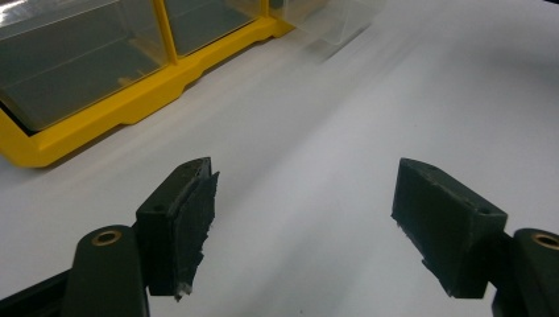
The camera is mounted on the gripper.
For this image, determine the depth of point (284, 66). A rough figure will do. 12 in or so.
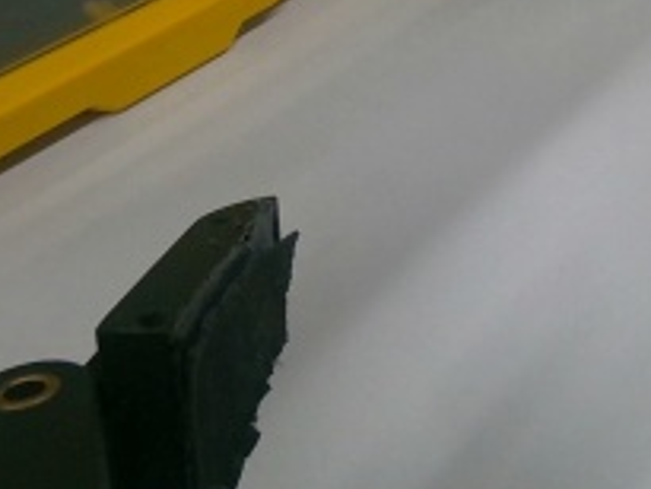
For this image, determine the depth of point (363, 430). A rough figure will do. 7 in or so.
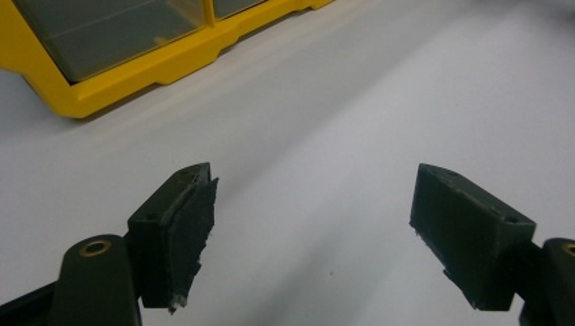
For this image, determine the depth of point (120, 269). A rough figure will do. 2 in or so.
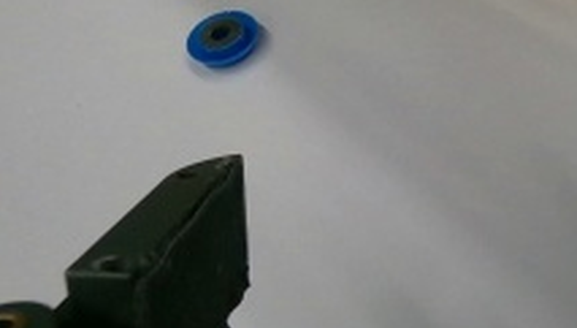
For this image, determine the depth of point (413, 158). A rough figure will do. 8 in or so.
